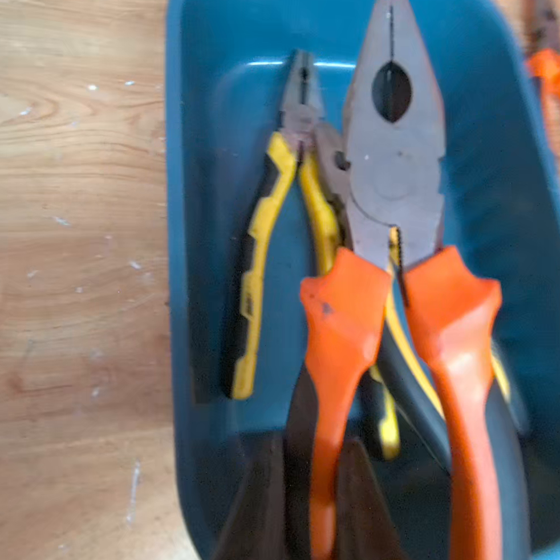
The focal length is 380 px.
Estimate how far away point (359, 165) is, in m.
0.10
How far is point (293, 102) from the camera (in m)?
0.20
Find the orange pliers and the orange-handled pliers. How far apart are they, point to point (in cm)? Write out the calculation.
Orange pliers: pixel (556, 70), depth ~ 25.8 cm
Orange-handled pliers: pixel (385, 182), depth ~ 9.9 cm
Gap across the image ~ 17.6 cm
Depth gap = 25.8 - 9.9 = 15.9 cm
Distance = sqrt(gap across the image**2 + depth gap**2) = sqrt(17.6**2 + 15.9**2) = 23.7 cm
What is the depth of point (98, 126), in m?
0.20
